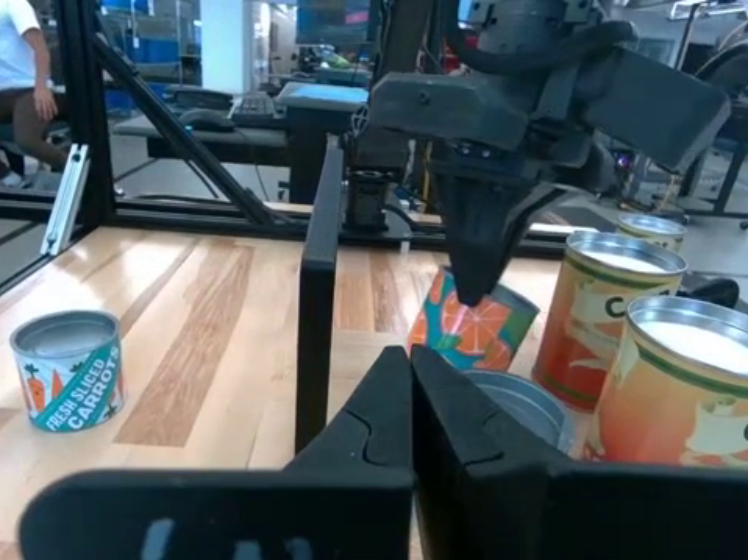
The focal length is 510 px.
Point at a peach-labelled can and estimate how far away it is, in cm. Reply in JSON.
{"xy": [708, 373], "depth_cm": 19.7}
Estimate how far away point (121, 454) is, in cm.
32.1
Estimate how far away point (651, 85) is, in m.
0.215
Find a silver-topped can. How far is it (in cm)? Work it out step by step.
Position in the image: (66, 345)
Edge pixels: (59, 312), (85, 428)
Span in the image = √((85 - 59)² + (428 - 312)²) = 119 px
True span ≈ 8.4 cm
Distance from the camera = focal length × true span / span in the image = 510 × 8.4 / 119 = 36.0 cm
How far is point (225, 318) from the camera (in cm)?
49.4
